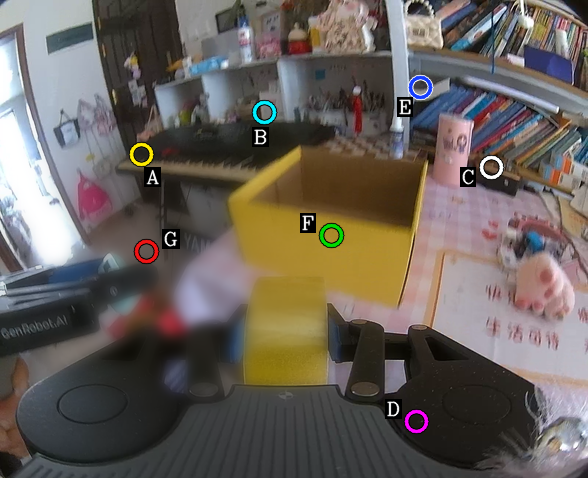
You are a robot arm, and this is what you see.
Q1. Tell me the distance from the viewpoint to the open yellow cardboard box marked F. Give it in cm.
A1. 30.0 cm.

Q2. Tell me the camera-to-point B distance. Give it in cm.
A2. 97.1 cm.

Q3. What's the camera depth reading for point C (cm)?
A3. 49.8 cm.

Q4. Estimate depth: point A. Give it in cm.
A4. 104.8 cm.

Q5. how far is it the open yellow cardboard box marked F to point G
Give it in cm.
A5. 180.8 cm.

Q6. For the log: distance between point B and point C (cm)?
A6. 81.1 cm.

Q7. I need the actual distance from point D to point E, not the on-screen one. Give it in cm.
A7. 78.9 cm.

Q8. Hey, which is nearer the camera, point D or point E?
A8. Point D.

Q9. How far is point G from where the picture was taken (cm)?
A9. 178.5 cm.

